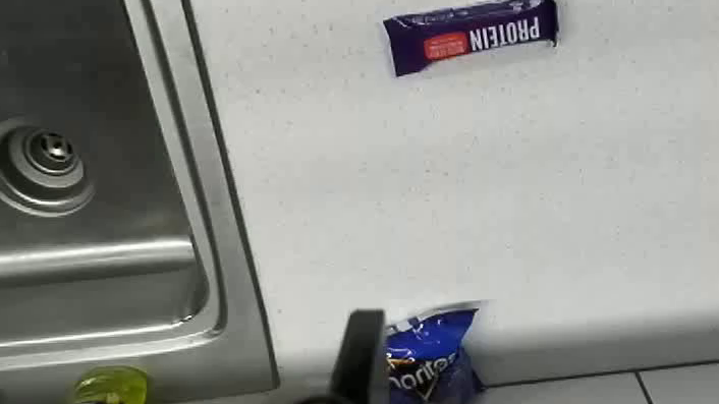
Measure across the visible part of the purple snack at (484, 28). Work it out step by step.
Actual span ≈ 14.0 cm
Edge pixels: (390, 48), (558, 14)
Span in the image = √((558 - 390)² + (48 - 14)²) = 171 px
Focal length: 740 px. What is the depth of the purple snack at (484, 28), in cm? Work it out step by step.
Distance = focal length · actual span / span in the image = 740 · 14.0 / 171 = 60.6 cm
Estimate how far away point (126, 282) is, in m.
0.818
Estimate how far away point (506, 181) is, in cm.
70.0
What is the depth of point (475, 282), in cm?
76.1
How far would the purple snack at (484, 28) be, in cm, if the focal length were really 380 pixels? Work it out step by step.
Distance = focal length · actual span / span in the image = 380 · 14.0 / 171 = 31.1 cm
